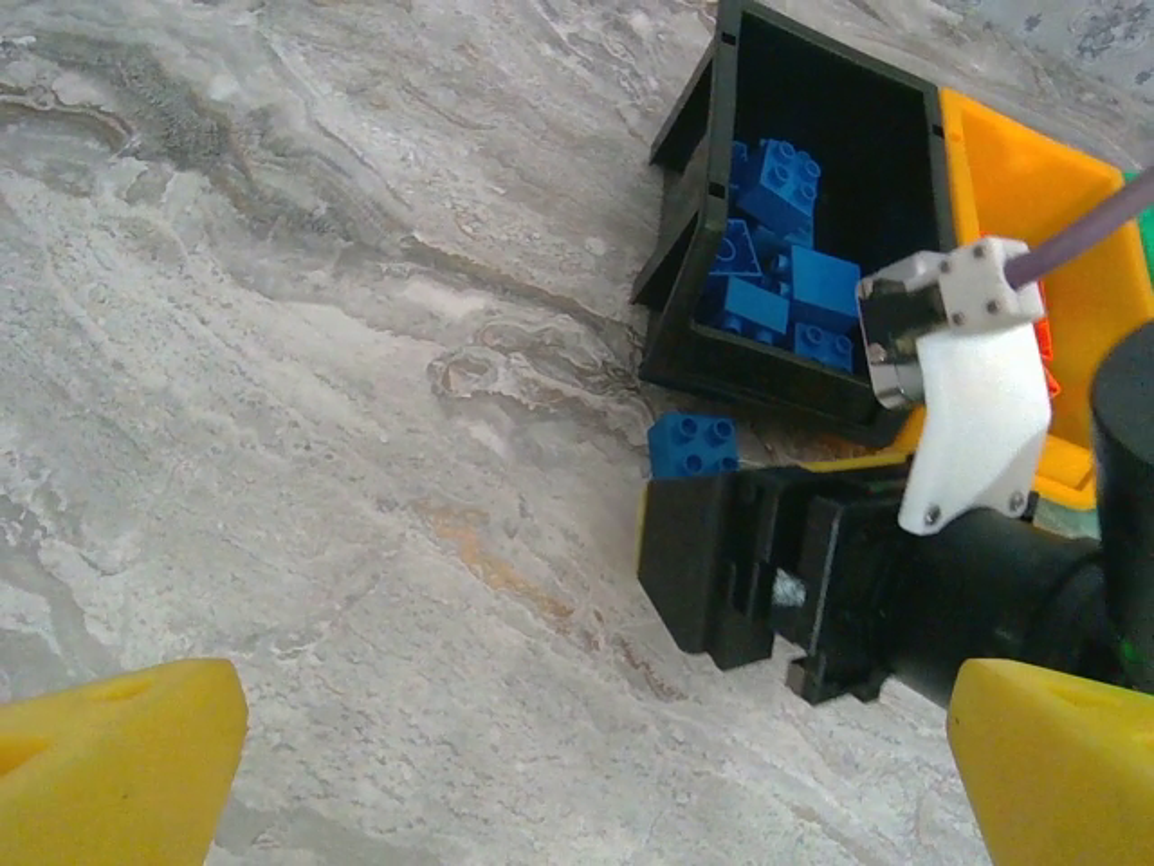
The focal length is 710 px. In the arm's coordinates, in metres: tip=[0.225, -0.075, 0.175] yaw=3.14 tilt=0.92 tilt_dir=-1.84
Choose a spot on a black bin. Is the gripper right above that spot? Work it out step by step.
Black bin: at (770, 80)
Where the gripper would land: (433, 735)
Gap right in the image: about 0.131 m
Gap up in the image: about 0.295 m
Image right, in the arm's axes = (cos(yaw), sin(yaw)) = (cos(3.14), sin(3.14)) = (-1.000, 0.002)
Image up, in the arm's axes = (-sin(yaw), cos(yaw)) = (-0.002, -1.000)
Move = gap right * image right + gap up * image up = 0.131 * (-1.000, 0.002) + 0.295 * (-0.002, -1.000) = (-0.132, -0.295) m
New position = tip + move = (0.225, -0.075) + (-0.132, -0.295) = (0.093, -0.370) m
Length of the move = sqrt((-0.132)^2 + (-0.295)^2) = 0.323 m
Lined up (within 0.02 m)? 0.323 >= 0.02, so no
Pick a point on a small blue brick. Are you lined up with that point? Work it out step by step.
Small blue brick: at (779, 190)
Where the gripper would land: (433, 735)
Gap right in the image: about 0.136 m
Gap up in the image: about 0.237 m
Image right, in the arm's axes = (cos(yaw), sin(yaw)) = (cos(3.14), sin(3.14)) = (-1.000, 0.002)
Image up, in the arm's axes = (-sin(yaw), cos(yaw)) = (-0.002, -1.000)
Move = gap right * image right + gap up * image up = 0.136 * (-1.000, 0.002) + 0.237 * (-0.002, -1.000) = (-0.136, -0.237) m
New position = tip + move = (0.225, -0.075) + (-0.136, -0.237) = (0.089, -0.312) m
Length of the move = sqrt((-0.136)^2 + (-0.237)^2) = 0.273 m
Lined up (within 0.02 m)? 0.273 >= 0.02, so no
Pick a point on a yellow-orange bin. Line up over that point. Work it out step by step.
Yellow-orange bin: at (1019, 184)
Where the gripper would land: (433, 735)
Gap right in the image: about 0.282 m
Gap up in the image: about 0.272 m
Image right, in the arm's axes = (cos(yaw), sin(yaw)) = (cos(3.14), sin(3.14)) = (-1.000, 0.002)
Image up, in the arm's axes = (-sin(yaw), cos(yaw)) = (-0.002, -1.000)
Move = gap right * image right + gap up * image up = 0.282 * (-1.000, 0.002) + 0.272 * (-0.002, -1.000) = (-0.283, -0.271) m
New position = tip + move = (0.225, -0.075) + (-0.283, -0.271) = (-0.058, -0.346) m
Length of the move = sqrt((-0.283)^2 + (-0.271)^2) = 0.392 m
Lined up already (within 0.02 m)? 0.392 >= 0.02, so no
